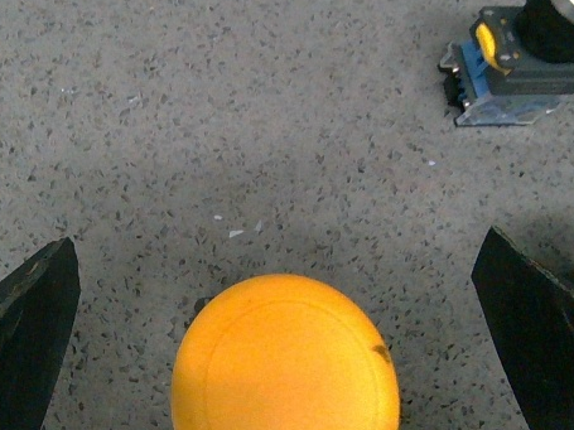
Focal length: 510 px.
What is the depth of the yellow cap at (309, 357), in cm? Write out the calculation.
True size ~ 3.6 cm
Edges: (177, 357), (389, 357)
Size in pixels = 389 - 177 = 212 px
Depth = focal length * true size / size in pixels = 510 * 3.6 / 212 = 8.7 cm
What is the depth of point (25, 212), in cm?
16.5
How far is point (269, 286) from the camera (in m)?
0.089
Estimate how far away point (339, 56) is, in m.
0.204
